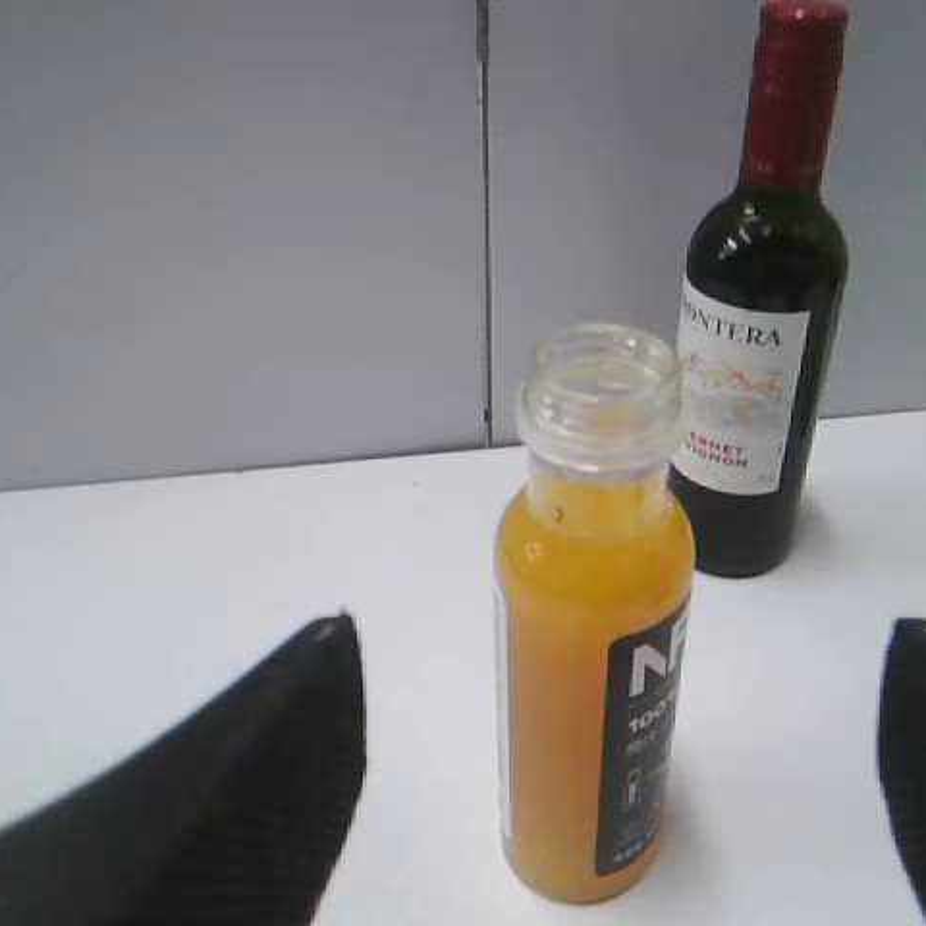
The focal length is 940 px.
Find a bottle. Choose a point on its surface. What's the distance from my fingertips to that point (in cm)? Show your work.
Where the fingertips would meet: at (620, 691), depth ≈ 12.0 cm
Bottle: at (589, 656), depth ≈ 21.4 cm
Forward = object depth − fingertip depth = 21.4 − 12.0 = 9.4 cm
Right of the fingertips ≈ -0.5 cm
Down from the fingertips ≈ 1.7 cm
Straight-line distance = √(forward² + right² + down²) = √(9.4² + (-0.5)² + 1.7²) = 9.6 cm
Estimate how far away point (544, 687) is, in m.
0.223
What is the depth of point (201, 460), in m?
0.441
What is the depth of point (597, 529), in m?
0.202
